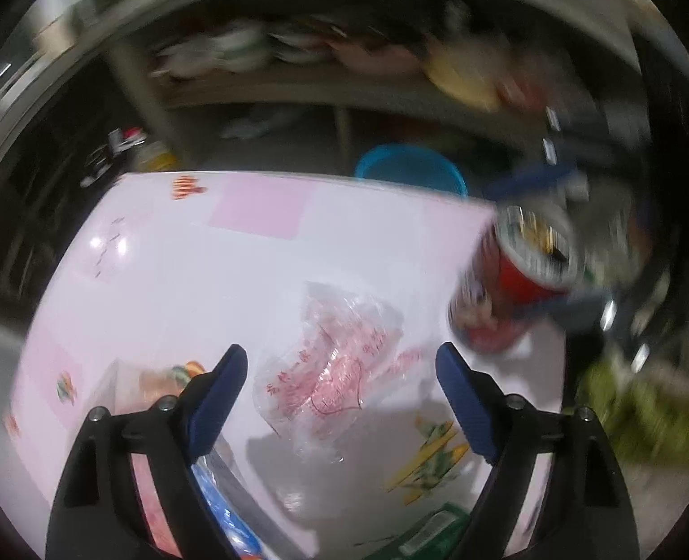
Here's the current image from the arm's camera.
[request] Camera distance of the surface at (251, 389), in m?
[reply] ~0.188 meters
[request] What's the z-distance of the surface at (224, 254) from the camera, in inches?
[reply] ~9.2 inches
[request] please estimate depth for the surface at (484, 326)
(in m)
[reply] ~0.155 meters
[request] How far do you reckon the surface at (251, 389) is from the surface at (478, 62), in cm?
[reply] ~68.5 centimeters
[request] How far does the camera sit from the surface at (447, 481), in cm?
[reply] ~15.2 centimeters
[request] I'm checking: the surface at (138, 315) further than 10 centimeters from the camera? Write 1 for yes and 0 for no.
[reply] 1
